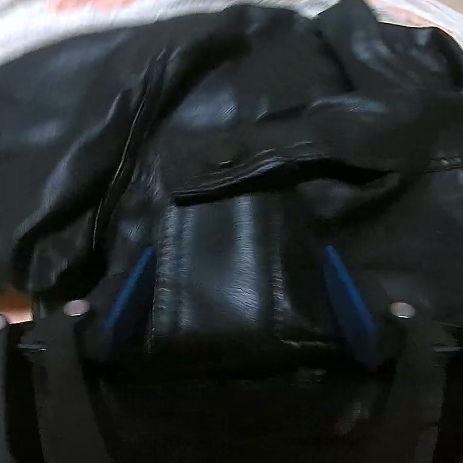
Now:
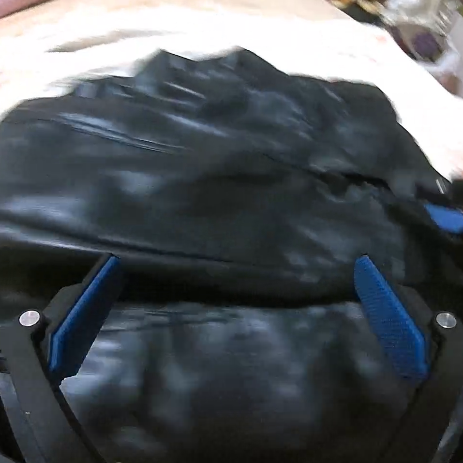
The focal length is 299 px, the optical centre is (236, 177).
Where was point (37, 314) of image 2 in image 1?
on the gripper
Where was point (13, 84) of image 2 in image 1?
out of view
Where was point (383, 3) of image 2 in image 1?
out of view
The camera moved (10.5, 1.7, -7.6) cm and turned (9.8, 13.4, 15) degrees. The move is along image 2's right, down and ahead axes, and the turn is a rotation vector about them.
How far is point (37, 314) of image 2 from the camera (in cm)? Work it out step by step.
In image 1: it moves with the camera, so can't triangulate
Depth by eye ≈ 6.5 cm
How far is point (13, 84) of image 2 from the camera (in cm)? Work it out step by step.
In image 1: out of view, so can't triangulate
Depth by eye ≈ 30.2 cm
